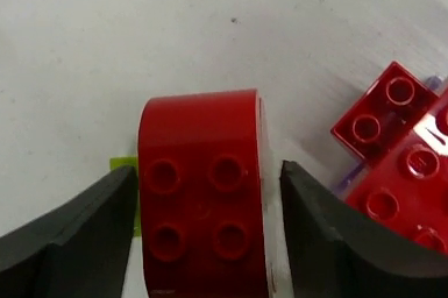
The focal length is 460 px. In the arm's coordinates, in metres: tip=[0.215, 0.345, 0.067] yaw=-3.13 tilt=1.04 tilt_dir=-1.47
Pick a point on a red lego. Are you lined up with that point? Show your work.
Red lego: at (200, 144)
Where the gripper would land, going straight down: (208, 173)
Offset right in the image ~ 0.003 m
Offset up in the image ~ 0.006 m
Image right, in the arm's axes = (cos(yaw), sin(yaw)) = (cos(-3.13), sin(-3.13)) = (-1.000, -0.012)
Image up, in the arm's axes = (-sin(yaw), cos(yaw)) = (0.012, -1.000)
Move = offset right * image right + offset up * image up = 0.003 * (-1.000, -0.012) + 0.006 * (0.012, -1.000) = (-0.003, -0.006) m
Target = tip + move = (0.215, 0.345) + (-0.003, -0.006) = (0.212, 0.339) m
Distance to move = sqrt((-0.003)**2 + (-0.006)**2) = 0.007 m
Lined up (within 0.02 m)? 0.007 < 0.02, so yes
